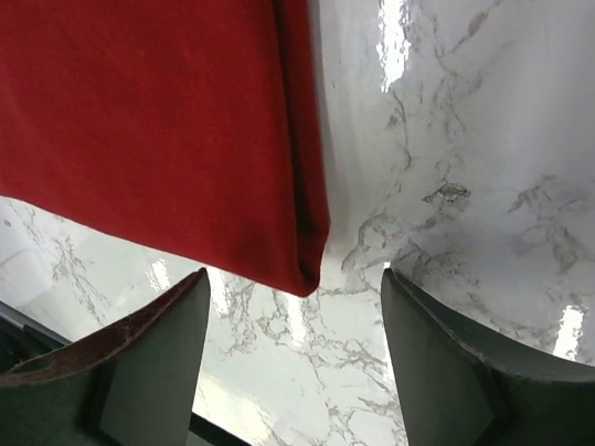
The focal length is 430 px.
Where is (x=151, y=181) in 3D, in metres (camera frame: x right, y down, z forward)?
(-0.058, -0.017, 0.173)

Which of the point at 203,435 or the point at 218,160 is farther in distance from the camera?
the point at 203,435

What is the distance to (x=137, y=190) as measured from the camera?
18.0 cm

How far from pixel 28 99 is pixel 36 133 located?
1.6cm

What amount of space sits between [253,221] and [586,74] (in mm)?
103

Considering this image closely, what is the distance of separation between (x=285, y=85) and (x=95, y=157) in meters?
0.101

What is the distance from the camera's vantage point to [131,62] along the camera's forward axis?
0.146m

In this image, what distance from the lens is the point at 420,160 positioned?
4.77 inches

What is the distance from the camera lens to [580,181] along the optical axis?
102 mm

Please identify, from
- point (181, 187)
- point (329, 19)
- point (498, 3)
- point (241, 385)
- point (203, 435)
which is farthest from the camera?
point (203, 435)

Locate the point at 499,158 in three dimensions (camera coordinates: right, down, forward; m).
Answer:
(0.051, -0.016, 0.109)

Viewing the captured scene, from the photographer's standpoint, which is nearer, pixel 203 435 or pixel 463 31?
pixel 463 31

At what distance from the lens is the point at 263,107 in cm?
12.6

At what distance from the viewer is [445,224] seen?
0.418 feet

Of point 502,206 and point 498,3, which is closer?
point 498,3

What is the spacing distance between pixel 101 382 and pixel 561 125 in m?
0.108

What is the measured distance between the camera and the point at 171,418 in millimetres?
105

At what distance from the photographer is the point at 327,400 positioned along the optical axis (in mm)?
216

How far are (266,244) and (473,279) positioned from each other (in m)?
0.068

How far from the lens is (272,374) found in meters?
0.233

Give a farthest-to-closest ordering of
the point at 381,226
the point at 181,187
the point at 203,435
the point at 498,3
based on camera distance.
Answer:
the point at 203,435, the point at 181,187, the point at 381,226, the point at 498,3

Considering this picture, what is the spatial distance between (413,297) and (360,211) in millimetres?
38

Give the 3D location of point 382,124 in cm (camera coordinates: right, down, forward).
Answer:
(2.4, -2.8, 12.1)
